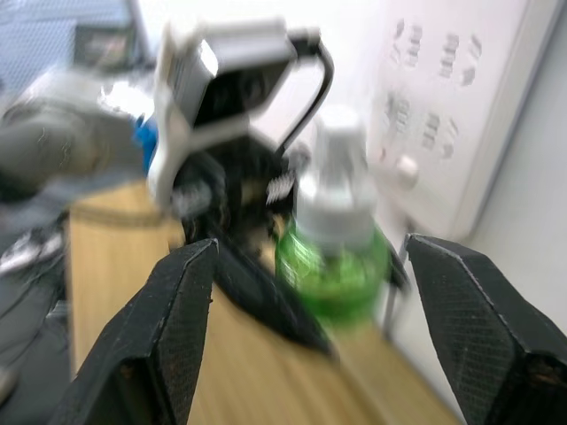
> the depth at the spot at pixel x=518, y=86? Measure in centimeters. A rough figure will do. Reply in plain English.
The spot at pixel x=518, y=86 has a depth from the camera of 17 centimeters.
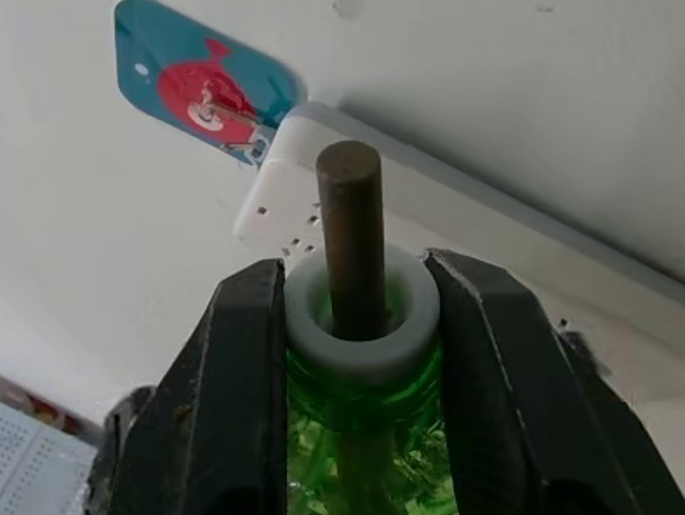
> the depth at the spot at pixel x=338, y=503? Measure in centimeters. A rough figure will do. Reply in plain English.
The spot at pixel x=338, y=503 has a depth from the camera of 10 centimeters.
